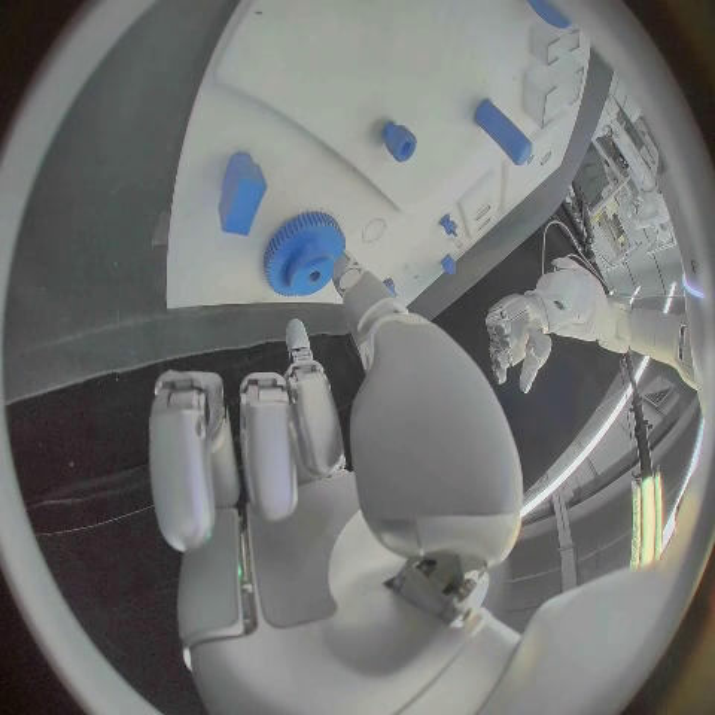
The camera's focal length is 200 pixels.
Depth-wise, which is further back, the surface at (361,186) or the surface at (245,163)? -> the surface at (361,186)
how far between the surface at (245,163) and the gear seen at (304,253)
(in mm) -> roughly 59 millimeters
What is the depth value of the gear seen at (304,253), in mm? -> roughly 117 millimeters
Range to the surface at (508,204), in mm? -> roughly 213 millimeters
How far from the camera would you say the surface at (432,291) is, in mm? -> roughly 414 millimeters
